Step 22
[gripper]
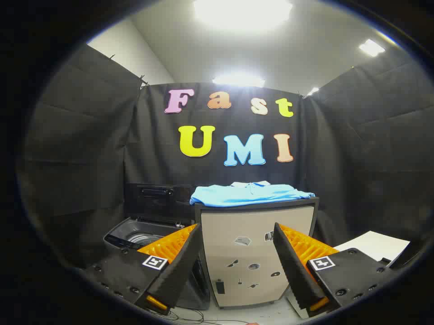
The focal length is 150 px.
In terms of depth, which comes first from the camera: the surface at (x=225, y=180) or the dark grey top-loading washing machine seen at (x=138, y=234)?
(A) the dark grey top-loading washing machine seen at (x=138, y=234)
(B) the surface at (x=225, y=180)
A
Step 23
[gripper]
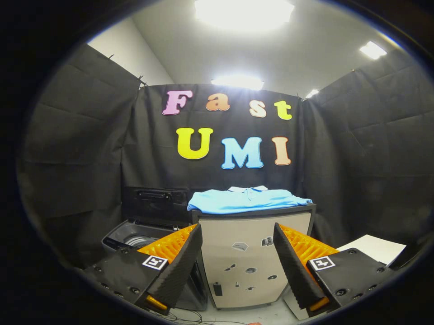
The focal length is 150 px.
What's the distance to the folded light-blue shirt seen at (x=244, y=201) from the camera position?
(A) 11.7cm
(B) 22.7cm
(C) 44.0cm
C
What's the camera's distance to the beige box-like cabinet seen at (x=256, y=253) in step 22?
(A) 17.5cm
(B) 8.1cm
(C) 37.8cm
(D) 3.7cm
C
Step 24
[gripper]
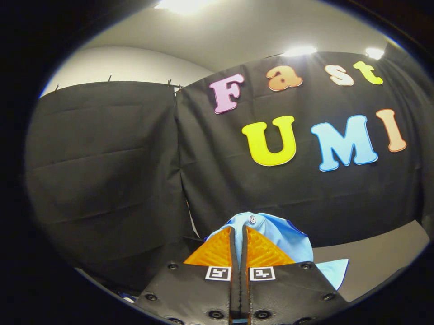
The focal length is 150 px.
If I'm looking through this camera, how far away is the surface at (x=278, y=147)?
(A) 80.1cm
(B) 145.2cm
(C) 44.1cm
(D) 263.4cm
A
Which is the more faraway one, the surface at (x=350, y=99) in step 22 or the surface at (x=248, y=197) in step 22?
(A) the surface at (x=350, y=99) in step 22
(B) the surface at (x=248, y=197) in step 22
A
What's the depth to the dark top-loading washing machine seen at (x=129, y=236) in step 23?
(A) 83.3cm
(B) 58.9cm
B
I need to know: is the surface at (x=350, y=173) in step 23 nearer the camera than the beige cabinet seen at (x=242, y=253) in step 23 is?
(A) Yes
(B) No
B
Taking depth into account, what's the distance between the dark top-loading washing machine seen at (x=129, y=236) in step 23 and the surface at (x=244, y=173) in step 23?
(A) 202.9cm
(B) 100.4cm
B
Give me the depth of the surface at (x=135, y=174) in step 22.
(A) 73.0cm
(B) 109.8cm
B
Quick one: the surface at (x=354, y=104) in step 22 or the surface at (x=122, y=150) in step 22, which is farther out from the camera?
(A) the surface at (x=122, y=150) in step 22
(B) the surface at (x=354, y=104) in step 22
A
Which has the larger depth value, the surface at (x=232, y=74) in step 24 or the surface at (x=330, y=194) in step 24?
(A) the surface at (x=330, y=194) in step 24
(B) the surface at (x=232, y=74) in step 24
B
